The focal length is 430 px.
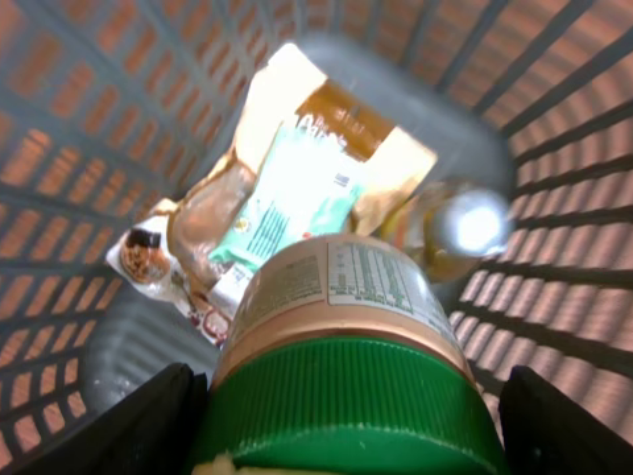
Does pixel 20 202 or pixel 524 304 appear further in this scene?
pixel 524 304

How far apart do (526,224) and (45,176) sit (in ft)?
0.955

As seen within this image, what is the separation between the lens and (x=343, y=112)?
0.350 m

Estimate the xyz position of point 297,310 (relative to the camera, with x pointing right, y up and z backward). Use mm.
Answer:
(-4, -15, -88)

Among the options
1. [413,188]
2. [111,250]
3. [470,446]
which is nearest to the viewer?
[470,446]

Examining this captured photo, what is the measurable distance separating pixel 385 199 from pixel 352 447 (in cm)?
29.2

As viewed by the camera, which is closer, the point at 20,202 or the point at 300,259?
the point at 300,259

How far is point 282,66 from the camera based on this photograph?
35.4 cm

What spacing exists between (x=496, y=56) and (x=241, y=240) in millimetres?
209

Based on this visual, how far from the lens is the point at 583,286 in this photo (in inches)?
8.19

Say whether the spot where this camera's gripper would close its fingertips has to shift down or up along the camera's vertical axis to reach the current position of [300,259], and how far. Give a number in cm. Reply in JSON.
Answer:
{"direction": "up", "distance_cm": 2.8}

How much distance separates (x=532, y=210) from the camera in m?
0.296

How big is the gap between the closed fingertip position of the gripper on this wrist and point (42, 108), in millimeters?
181

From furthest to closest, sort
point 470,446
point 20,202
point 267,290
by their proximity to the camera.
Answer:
point 20,202 → point 267,290 → point 470,446

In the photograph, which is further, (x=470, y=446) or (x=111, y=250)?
(x=111, y=250)

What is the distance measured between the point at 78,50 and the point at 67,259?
126 millimetres

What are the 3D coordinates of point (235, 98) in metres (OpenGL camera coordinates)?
(-0.064, 0.110, -0.343)

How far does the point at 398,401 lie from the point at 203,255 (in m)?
0.263

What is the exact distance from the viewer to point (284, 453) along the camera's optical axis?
0.065 m

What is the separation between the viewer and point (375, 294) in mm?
92

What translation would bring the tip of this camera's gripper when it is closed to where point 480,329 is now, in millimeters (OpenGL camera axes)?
(104, -26, -181)

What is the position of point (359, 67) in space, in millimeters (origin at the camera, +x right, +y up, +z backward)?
(37, 143, -360)

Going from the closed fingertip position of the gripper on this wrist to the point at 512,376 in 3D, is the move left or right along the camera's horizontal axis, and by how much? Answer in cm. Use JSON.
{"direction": "right", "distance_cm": 3.5}

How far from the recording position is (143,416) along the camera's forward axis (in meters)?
0.069

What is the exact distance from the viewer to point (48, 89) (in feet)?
0.622

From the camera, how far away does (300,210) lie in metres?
0.302

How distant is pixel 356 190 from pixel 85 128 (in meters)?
0.177
